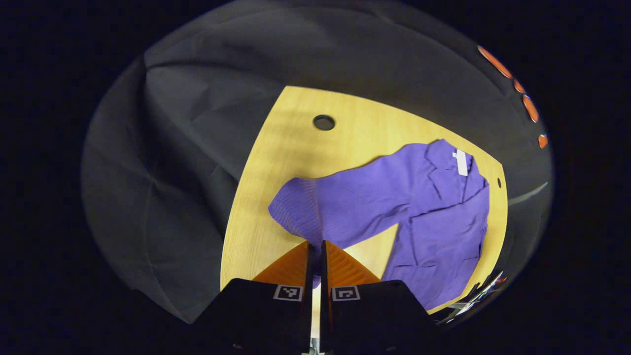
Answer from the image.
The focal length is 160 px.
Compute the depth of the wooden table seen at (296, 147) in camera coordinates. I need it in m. 0.335
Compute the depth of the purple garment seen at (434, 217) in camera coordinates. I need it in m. 0.284
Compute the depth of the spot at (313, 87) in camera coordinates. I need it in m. 0.380
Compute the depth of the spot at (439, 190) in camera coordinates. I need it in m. 0.309
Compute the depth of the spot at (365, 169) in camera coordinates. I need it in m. 0.322
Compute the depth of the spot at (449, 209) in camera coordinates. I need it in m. 0.280
